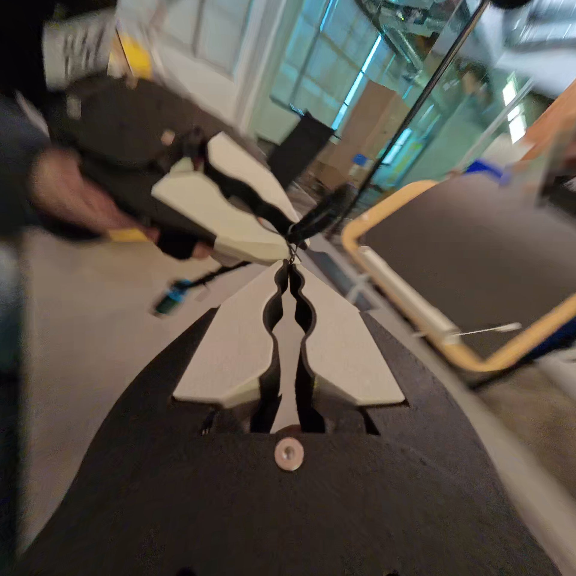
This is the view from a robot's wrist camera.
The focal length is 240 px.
1. Please compute the straight-line distance between the point at (198, 25) and the point at (72, 285). I need it in centimetres. Roughly is fine.
541
2. Please compute the straight-line distance between the point at (431, 375) and the point at (87, 269). I need it in centimetres. Roughly is fine.
44
3. Please compute the straight-line distance between the point at (234, 29) and the point at (437, 352). I need it in centimetres. Roughly is fine.
558
4. Could you check which is nearer to the camera, the point at (72, 285) or the point at (437, 352)?
point at (72, 285)
5. Would you say the point at (431, 375) or the point at (198, 25) is farther from the camera?
point at (198, 25)
6. Need to know the nearer one: the point at (87, 269) or the point at (234, 29).
point at (87, 269)
7. Need depth of the point at (349, 10) from the camera. I need it in centimetres. Roughly is fine.
438
